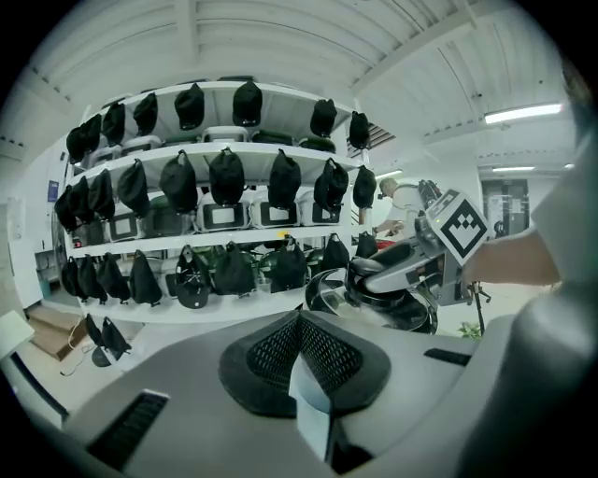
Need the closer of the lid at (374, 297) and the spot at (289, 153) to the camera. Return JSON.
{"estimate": "lid at (374, 297)"}
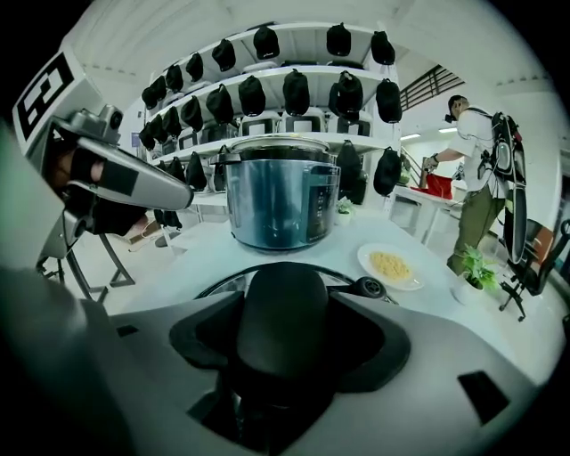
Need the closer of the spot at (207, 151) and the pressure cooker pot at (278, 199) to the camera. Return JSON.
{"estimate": "pressure cooker pot at (278, 199)"}
